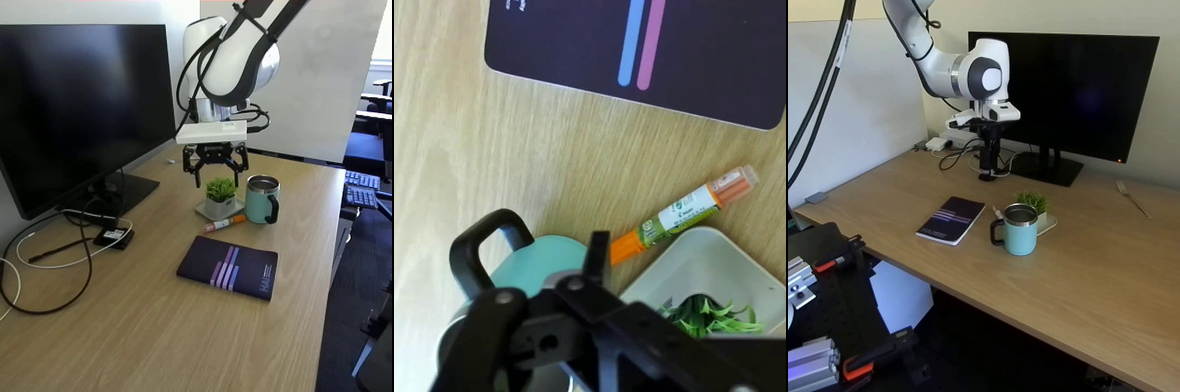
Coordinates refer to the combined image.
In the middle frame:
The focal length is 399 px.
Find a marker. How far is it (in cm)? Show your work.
Location: (686, 211)
Endpoints: (674, 202), (688, 227)
Span in pixels = √((688 − 674)² + (227 − 202)²) = 29 px
Physical span ≈ 2.2 cm
Depth = focal length × physical span / span in pixels = 399 × 2.2 / 29 = 30.3 cm
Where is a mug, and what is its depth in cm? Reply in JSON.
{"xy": [545, 258], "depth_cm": 29.2}
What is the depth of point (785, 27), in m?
0.26
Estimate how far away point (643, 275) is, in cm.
32.3
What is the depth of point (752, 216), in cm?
30.8
